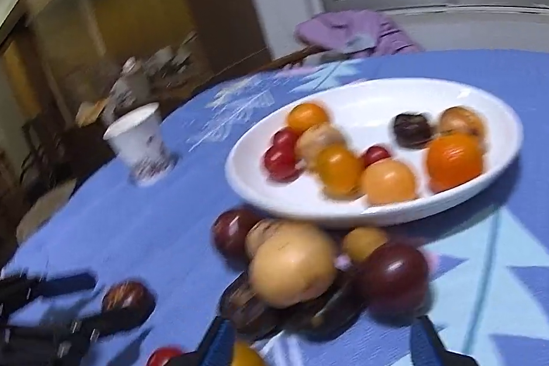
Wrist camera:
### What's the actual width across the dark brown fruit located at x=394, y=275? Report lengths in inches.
Close to 1.4 inches.

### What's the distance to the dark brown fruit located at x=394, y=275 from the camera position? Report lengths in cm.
Roughly 17.2 centimetres from the viewpoint.

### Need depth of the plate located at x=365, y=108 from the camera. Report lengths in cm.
38.4 centimetres from the camera.

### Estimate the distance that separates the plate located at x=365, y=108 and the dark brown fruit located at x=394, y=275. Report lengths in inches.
roughly 10.4 inches

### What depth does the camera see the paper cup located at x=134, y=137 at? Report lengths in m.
Estimated at 0.367 metres.

